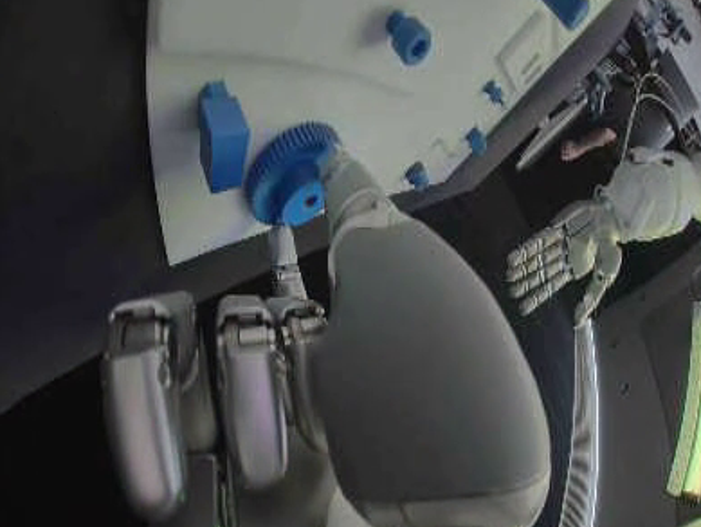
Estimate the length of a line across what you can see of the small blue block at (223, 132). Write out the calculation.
True size ≈ 3.0 cm
Endpoints: (220, 81), (228, 189)
Apparent size = √((228 − 220)² + (189 − 81)²) = 108 px
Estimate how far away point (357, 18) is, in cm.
6.8
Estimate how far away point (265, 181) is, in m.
0.11
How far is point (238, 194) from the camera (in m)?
0.12
